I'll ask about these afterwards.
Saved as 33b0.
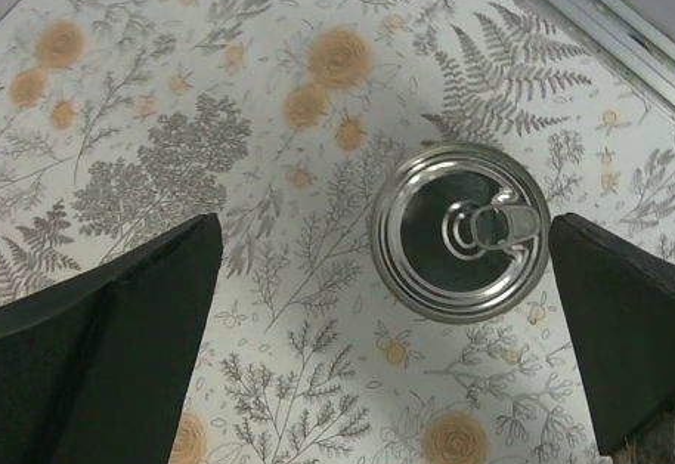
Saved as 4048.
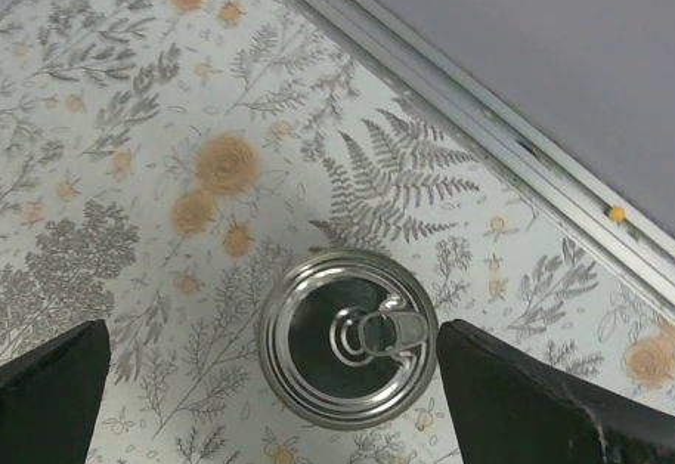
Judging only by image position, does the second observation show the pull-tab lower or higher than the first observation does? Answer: lower
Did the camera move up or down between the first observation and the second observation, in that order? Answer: up
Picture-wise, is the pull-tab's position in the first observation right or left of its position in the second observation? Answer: right
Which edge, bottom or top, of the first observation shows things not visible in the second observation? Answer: bottom
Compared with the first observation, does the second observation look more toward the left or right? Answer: right
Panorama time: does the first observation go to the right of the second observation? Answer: no
